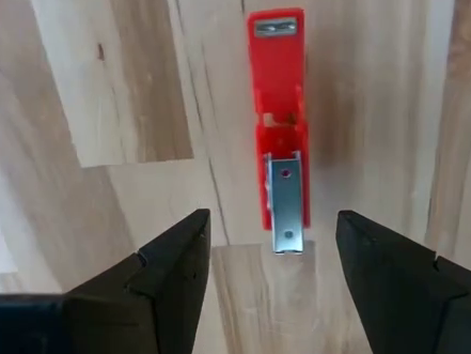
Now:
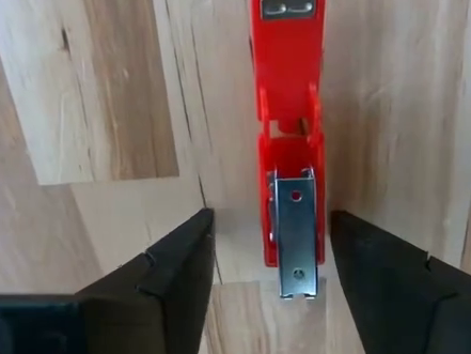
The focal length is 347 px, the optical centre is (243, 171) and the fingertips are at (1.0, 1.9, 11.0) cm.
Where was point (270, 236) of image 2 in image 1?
[267, 205]
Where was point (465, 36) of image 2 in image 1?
[424, 43]
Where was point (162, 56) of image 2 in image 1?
[178, 62]
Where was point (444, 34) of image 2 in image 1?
[407, 41]
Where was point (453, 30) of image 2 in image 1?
[414, 37]
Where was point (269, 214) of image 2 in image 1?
[265, 188]
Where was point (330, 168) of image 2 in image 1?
[315, 149]
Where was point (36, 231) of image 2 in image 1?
[80, 205]
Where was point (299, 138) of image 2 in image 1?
[289, 127]
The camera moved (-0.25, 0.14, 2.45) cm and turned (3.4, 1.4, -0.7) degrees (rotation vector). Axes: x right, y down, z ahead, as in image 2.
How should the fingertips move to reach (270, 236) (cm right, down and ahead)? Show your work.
Match in image 1: (267, 205)
Lens distortion: small
With the camera's turn undone = (267, 205) rotated by (-3.4, -1.4, 0.7) degrees = (258, 226)
Parallax in x = 258 - 270 = -12 px
Pixels from centre = 258 - 243 = 15 px
Depth = (focal length · move right - pixels from centre · move ahead) / parallax = (347 · (-0.25) - 15 · 2.45) / (-12) = (-86.75 - 36.75) / (-12) = -123.5 / (-12) = 10.3 cm
Right of the camera = (x - centre x) · depth / focal length = (270 - 243) · 10.3 / 347 = 0.8 cm
Down from the camera = (y - centre y) · depth / focal length = (236 - 171) · 10.3 / 347 = 1.9 cm
From the fingertips = (right, down, depth) - fingertips = (0.8, 1.9, 10.3) - (1.0, 1.9, 11.0) = (-0.2, 0.0, -0.7) cm
Between the fingers? yes
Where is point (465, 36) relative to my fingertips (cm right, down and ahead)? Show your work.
Match in image 1: (424, 43)
Lens distortion: small
With the camera's turn undone = (424, 43) rotated by (-3.4, -1.4, 0.7) degrees = (411, 69)
Parallax in x = 411 - 465 = -54 px
Pixels from centre = 411 - 243 = 168 px
Depth = (focal length · move right - pixels from centre · move ahead) / parallax = (347 · (-0.25) - 168 · 2.45) / (-54) = (-86.75 - 411.6) / (-54) = -498.35 / (-54) = 9.2 cm
Right of the camera = (x - centre x) · depth / focal length = (465 - 243) · 9.2 / 347 = 5.9 cm
Down from the camera = (y - centre y) · depth / focal length = (36 - 171) · 9.2 / 347 = -3.6 cm
From the fingertips = (right, down, depth) - fingertips = (5.9, -3.6, 9.2) - (1.0, 1.9, 11.0) = (4.9, -5.5, -1.8) cm
Between the fingers? no
